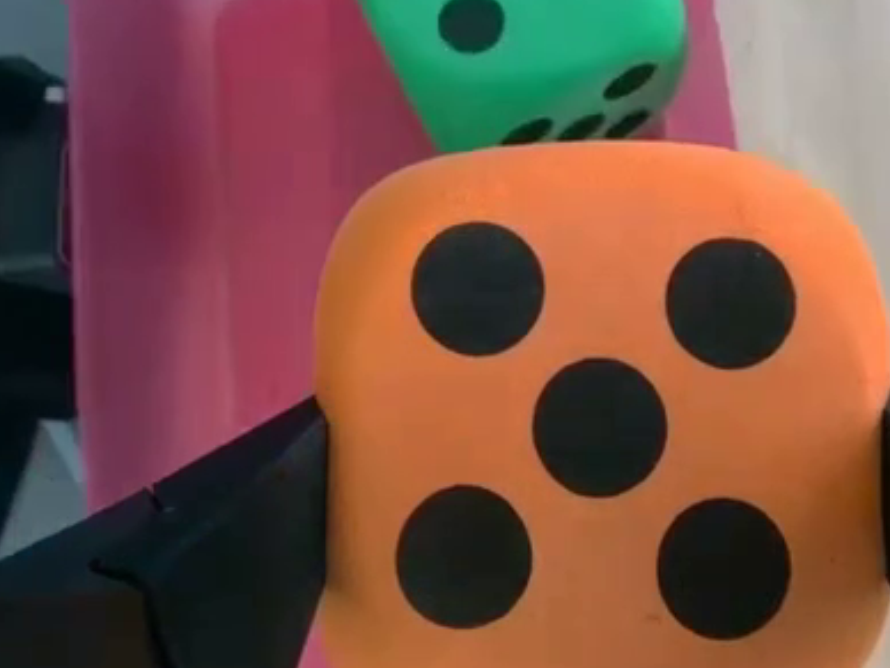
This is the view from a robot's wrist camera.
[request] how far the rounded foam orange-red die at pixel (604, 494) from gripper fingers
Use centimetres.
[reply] 1.8
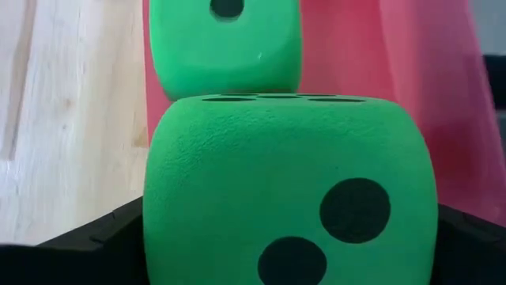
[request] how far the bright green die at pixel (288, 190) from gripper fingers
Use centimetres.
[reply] 5.0
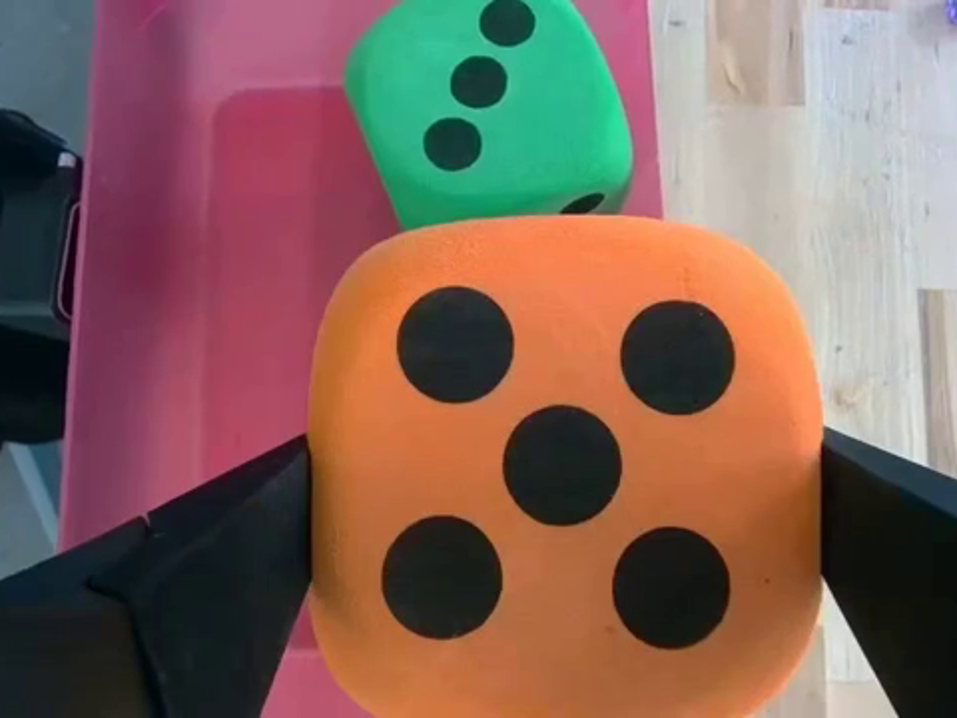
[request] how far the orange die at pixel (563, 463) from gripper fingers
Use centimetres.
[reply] 1.3
